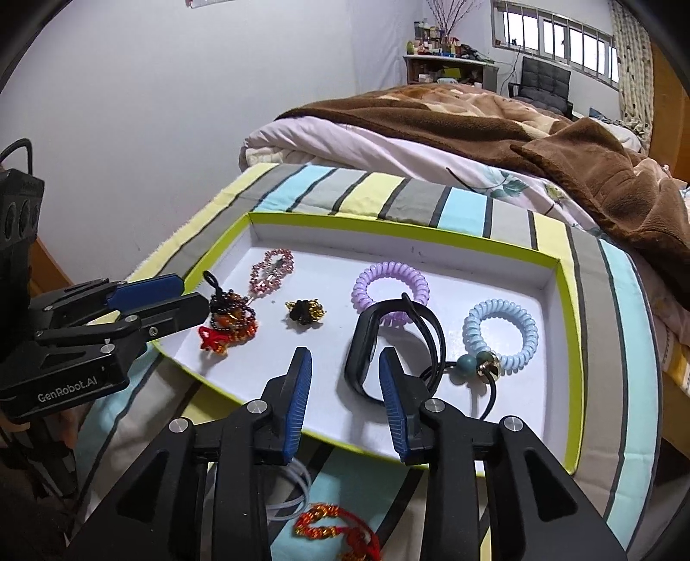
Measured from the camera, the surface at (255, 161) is 59 centimeters away.
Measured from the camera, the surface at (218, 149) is 106 centimeters away.
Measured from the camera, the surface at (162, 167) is 89 centimeters away.
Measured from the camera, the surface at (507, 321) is 16 centimeters away.
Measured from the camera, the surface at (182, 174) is 99 centimeters away.
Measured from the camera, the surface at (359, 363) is 14 centimeters away.
